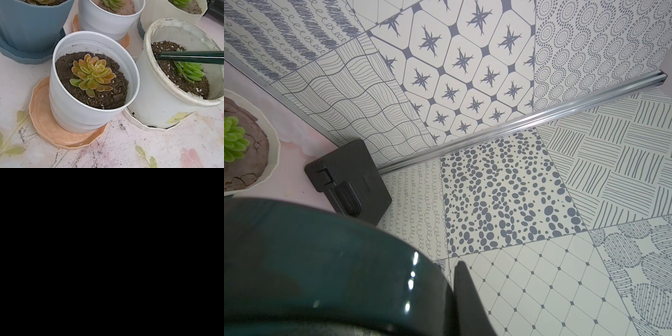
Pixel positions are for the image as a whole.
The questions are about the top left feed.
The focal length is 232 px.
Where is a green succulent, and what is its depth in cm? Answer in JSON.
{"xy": [189, 70], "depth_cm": 40.1}
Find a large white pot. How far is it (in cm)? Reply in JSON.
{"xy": [158, 97], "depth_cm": 36.8}
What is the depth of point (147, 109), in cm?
40.7
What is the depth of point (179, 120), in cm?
42.8
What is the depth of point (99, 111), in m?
0.294
